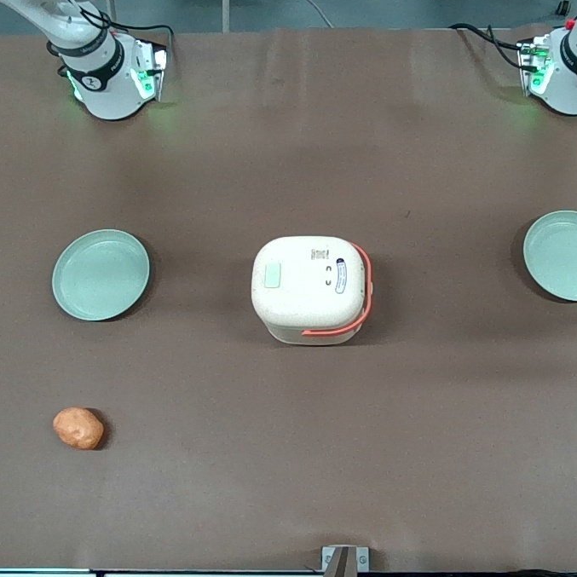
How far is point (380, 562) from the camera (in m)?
0.947
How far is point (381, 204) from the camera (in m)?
1.204
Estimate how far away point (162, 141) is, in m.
1.275
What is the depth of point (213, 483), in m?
1.010
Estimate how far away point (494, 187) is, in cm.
121.0
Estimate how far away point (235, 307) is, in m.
1.134
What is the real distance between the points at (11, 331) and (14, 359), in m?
0.060
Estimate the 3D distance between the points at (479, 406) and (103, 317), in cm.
75.5
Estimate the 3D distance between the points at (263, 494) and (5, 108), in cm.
106.7
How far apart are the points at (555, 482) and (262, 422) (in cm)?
53.7
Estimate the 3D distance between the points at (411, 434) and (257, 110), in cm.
78.8
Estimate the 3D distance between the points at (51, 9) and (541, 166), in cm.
102.3
